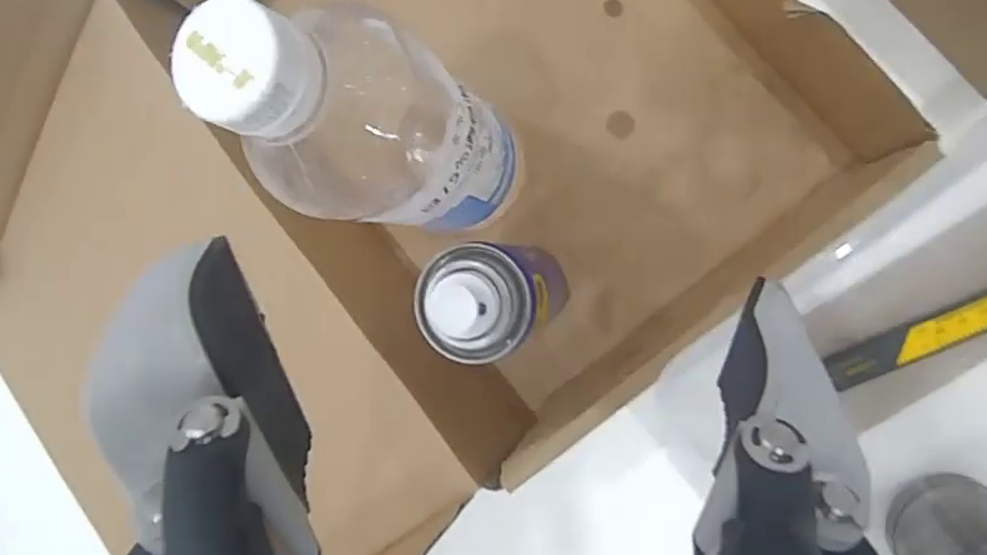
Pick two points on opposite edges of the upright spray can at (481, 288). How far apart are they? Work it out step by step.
Real size ≈ 4.2 cm
Opposite edges: (447, 249), (526, 340)
Size in the image = √((526 − 447)² + (340 − 249)²) = 121 px
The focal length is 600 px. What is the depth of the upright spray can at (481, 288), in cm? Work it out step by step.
Depth = focal length × real size / size in the image = 600 × 4.2 / 121 = 20.8 cm
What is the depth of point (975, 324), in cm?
24.9
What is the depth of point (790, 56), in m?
0.256
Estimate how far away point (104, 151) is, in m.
0.312
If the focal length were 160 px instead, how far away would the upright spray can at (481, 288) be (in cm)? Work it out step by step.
Depth = focal length × real size / size in the image = 160 × 4.2 / 121 = 5.6 cm
